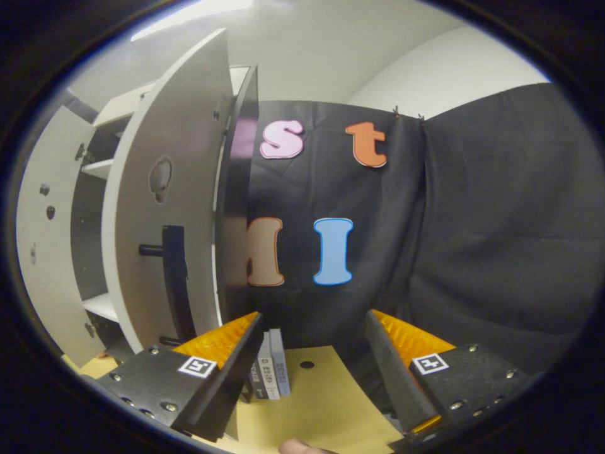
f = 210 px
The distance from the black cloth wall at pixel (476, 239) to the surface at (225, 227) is eighty-two centimetres.
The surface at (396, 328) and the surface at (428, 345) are three centimetres apart.
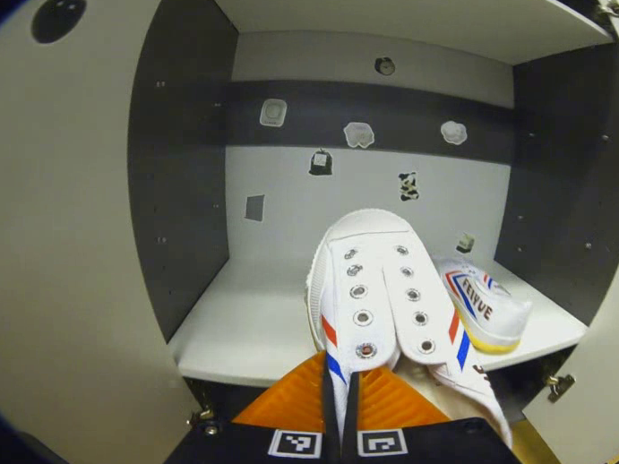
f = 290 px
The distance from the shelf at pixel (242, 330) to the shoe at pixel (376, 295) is nineteen centimetres.
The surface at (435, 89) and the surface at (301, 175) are twenty-eight centimetres apart.
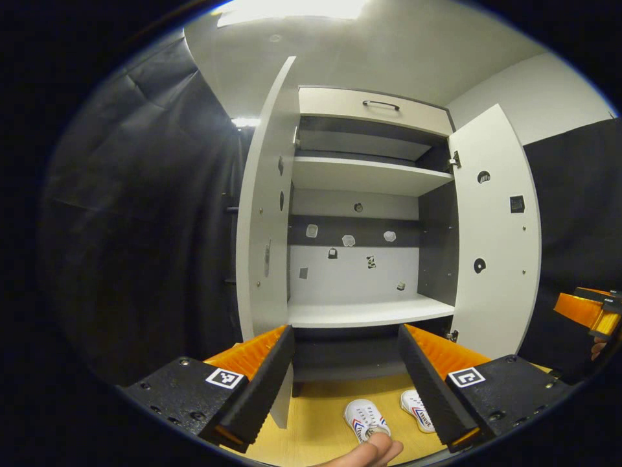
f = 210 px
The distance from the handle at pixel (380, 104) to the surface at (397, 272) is sixty-nine centimetres.
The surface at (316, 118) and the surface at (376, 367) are eighty-three centimetres apart.
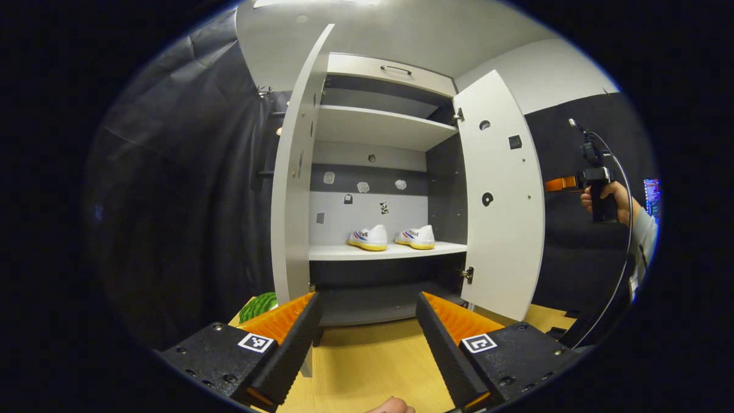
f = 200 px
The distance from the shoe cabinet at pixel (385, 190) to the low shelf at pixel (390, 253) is thirty-nine centimetres.
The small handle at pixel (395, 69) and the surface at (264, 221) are ninety-five centimetres apart.
